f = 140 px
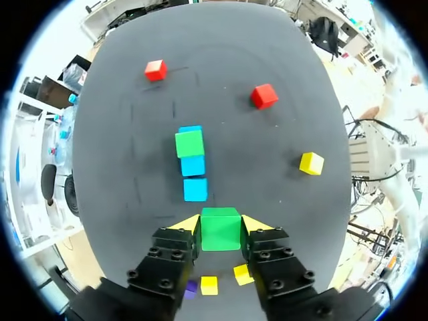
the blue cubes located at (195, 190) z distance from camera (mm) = 185
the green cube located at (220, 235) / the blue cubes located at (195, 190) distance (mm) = 94
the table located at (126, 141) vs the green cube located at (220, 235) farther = table
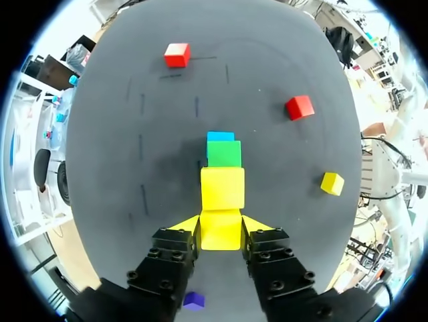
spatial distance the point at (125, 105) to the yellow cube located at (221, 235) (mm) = 224
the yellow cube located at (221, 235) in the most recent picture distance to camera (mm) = 97
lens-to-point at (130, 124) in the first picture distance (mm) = 213
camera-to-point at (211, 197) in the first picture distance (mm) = 215
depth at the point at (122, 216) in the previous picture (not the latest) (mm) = 205
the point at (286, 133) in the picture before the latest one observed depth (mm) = 224
